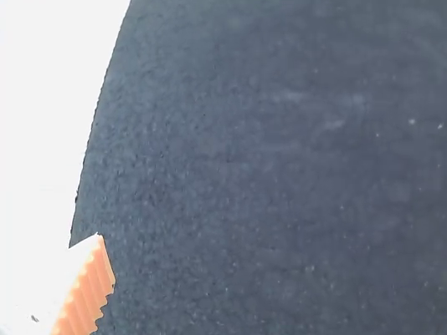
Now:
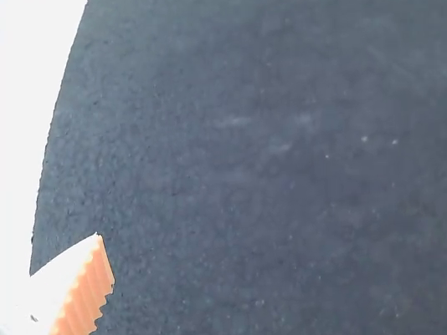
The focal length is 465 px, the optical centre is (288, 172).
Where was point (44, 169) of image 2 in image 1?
[93, 131]
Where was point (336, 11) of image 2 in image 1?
[385, 4]
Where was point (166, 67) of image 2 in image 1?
[222, 42]
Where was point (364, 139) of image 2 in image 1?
[411, 122]
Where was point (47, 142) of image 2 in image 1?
[97, 106]
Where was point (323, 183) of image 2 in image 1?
[374, 159]
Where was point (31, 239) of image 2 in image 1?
[75, 198]
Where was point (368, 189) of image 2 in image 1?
[415, 167]
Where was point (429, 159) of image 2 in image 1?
out of view
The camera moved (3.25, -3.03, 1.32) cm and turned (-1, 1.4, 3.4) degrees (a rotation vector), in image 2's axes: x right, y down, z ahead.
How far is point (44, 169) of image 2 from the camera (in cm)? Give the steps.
Match in image 1: (93, 131)
Lens distortion: too large to triangulate
Estimated depth ≈ 36.5 cm
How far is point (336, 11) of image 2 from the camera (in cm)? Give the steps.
Match in image 1: (385, 4)
Lens distortion: too large to triangulate
Estimated depth ≈ 44.4 cm
